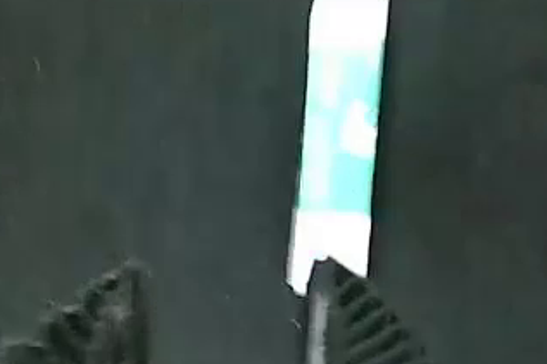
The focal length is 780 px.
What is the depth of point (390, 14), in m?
0.22
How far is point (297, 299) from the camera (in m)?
0.22
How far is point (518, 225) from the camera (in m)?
0.23
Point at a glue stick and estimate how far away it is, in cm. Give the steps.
Position in the image: (340, 135)
Edge pixels: (303, 137), (377, 144)
Apparent size = √((377 − 303)² + (144 − 137)²) = 74 px
Physical size ≈ 1.9 cm
Depth = focal length × physical size ÷ apparent size = 780 × 1.9 ÷ 74 = 20.0 cm
